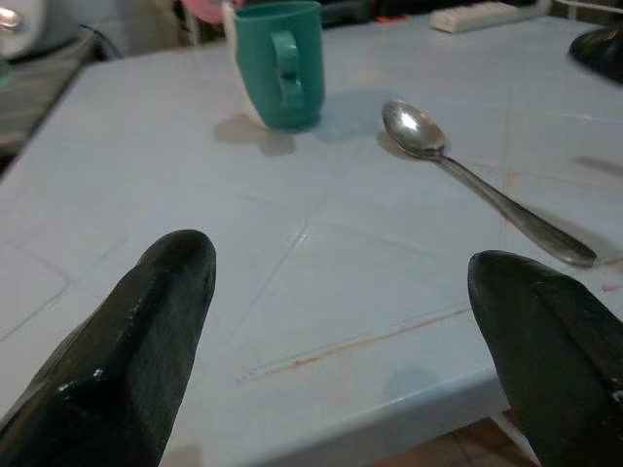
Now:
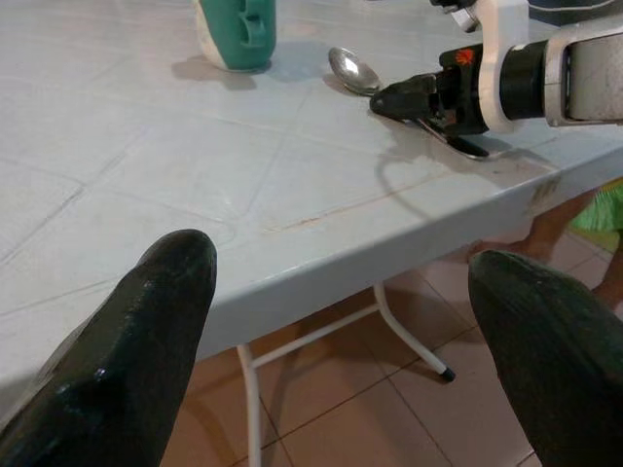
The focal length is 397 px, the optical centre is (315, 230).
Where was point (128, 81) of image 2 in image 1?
[167, 145]
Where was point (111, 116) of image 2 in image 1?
[133, 189]
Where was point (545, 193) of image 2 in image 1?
out of view
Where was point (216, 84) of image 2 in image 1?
[252, 147]
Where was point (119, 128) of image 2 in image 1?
[134, 205]
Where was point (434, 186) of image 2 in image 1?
hidden
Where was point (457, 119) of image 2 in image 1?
moved
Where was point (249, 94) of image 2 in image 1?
[285, 160]
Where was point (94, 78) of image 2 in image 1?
[138, 142]
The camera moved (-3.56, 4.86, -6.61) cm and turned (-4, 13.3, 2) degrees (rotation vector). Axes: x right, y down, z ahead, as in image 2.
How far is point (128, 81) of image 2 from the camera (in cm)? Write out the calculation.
In image 1: (167, 145)
Lens distortion: small
Without the rotation = (167, 145) rotated by (4, -13.3, -2) degrees = (42, 110)
Shift in x = 42 − 128 = -86 px
Pixels from centre = 42 − 315 = -273 px
Depth = (focal length × move right − pixels from centre × move ahead) / shift = (397 × (-3.56) − (-273) × (-6.61)) / (-86) = (-1413.32 − 1804.53) / (-86) = -3217.85 / (-86) = 37.4 cm
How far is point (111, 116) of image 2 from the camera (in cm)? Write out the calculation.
In image 1: (133, 189)
Lens distortion: small
Without the rotation = (133, 189) rotated by (4, -13.3, -2) degrees = (1, 161)
Shift in x = 1 − 111 = -110 px
Pixels from centre = 1 − 315 = -314 px
Depth = (focal length × move right − pixels from centre × move ahead) / shift = (397 × (-3.56) − (-314) × (-6.61)) / (-110) = (-1413.32 − 2075.54) / (-110) = -3488.86 / (-110) = 31.7 cm
